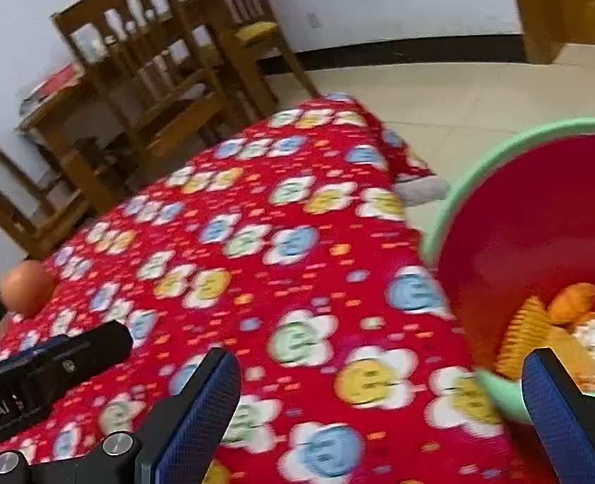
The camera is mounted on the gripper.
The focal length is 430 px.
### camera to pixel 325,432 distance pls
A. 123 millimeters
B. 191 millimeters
B

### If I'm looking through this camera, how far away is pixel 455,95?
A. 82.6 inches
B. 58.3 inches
B

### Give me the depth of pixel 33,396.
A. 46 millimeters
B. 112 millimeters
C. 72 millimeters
B

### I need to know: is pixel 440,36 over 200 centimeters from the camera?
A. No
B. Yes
A

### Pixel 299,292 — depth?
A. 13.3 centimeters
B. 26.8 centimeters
B

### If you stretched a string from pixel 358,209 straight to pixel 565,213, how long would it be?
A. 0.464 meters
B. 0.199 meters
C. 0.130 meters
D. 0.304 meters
B

